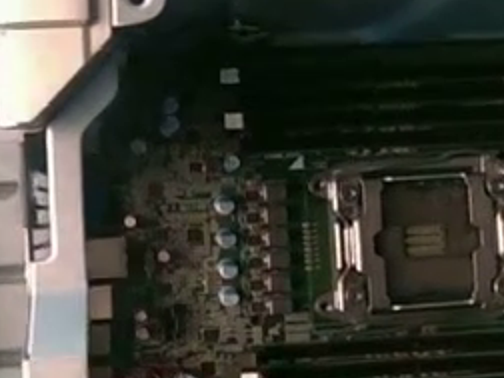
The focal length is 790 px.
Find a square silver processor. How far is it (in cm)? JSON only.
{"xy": [425, 229], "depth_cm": 36.3}
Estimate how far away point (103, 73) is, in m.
0.230
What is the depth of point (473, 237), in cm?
36.3
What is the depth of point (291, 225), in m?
0.363
